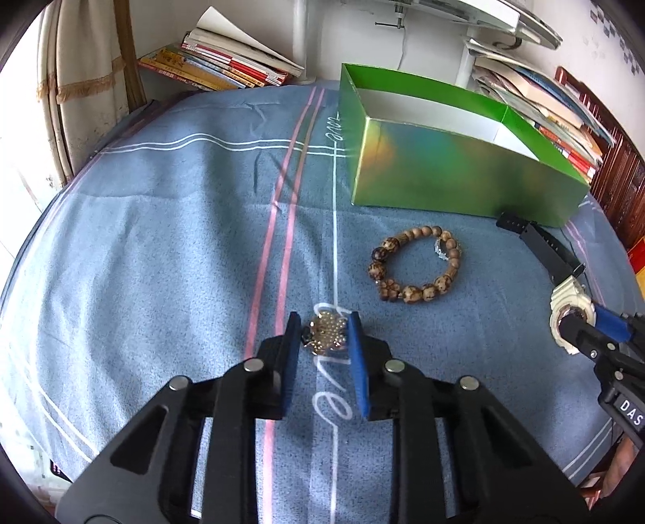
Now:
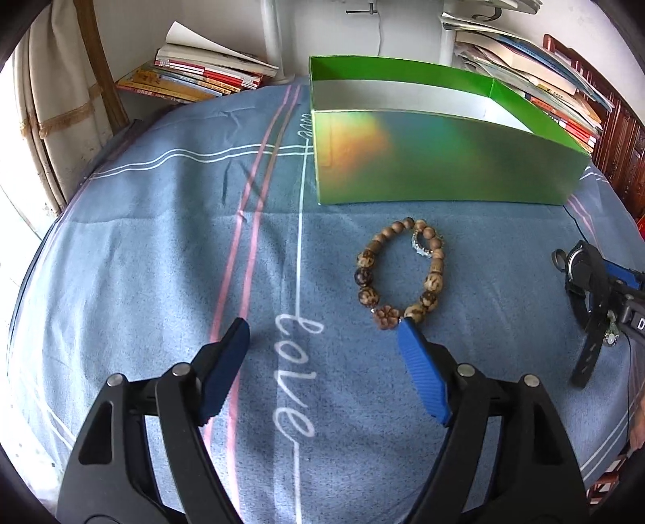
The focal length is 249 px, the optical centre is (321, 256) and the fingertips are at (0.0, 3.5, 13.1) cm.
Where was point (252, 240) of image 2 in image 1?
[287, 230]
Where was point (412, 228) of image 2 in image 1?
[438, 236]
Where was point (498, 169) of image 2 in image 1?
[509, 191]
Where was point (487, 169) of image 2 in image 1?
[496, 189]
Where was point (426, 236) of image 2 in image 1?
[448, 245]
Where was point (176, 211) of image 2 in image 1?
[206, 194]
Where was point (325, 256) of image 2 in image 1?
[360, 252]
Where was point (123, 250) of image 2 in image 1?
[141, 228]
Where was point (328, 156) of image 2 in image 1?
[369, 159]
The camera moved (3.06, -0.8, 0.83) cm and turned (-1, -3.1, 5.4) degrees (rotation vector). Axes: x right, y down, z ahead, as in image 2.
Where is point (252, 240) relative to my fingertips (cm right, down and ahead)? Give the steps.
Match in image 1: (287, 230)
Lens distortion: small
Without the rotation = (287, 230) rotated by (1, 3.1, -5.4) degrees = (298, 228)
Shift in x = 298 - 252 = 46 px
Pixels from centre = 298 - 321 = -23 px
Depth = (focal length * move right - pixels from centre * move ahead) / shift = (249 * 3.06 - (-23) * 0.83) / 46 = (761.94 - (-19.09)) / 46 = 781.03 / 46 = 17.0 cm
Right of the camera: about -4.9 cm
Down from the camera: about -1.1 cm
From the fingertips = (right, down, depth) - fingertips = (-4.9, -1.1, 17.0) - (0.0, 3.5, 13.1) = (-4.9, -4.6, 3.9) cm
Is that point where the fingertips would close? no
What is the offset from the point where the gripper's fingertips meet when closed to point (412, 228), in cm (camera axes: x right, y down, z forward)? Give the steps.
Match in image 1: (438, 236)
Lens distortion: too large to triangulate
Depth: about 15.5 cm
Right of the camera: about 5.9 cm
Down from the camera: about -1.8 cm
From the fingertips = (right, down, depth) - fingertips = (5.9, -1.8, 15.5) - (0.0, 3.5, 13.1) = (5.9, -5.3, 2.4) cm
Is that point where the fingertips would close? no
